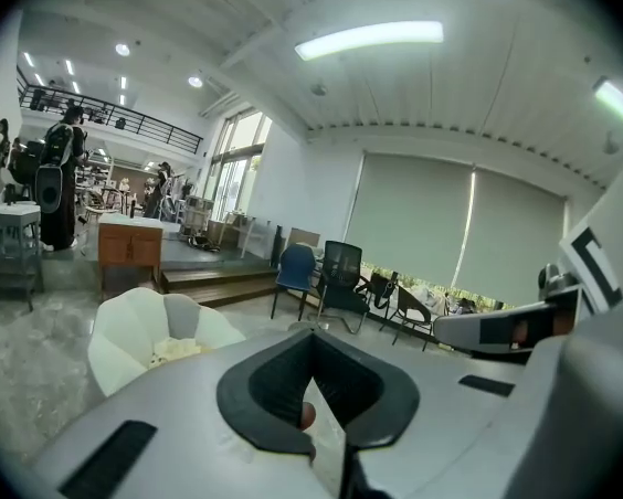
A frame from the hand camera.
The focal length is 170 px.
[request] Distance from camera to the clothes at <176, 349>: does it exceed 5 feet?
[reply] no
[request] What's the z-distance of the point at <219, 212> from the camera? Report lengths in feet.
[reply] 16.2 feet
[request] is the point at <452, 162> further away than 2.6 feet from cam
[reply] yes
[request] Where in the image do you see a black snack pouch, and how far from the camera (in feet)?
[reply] not in the image
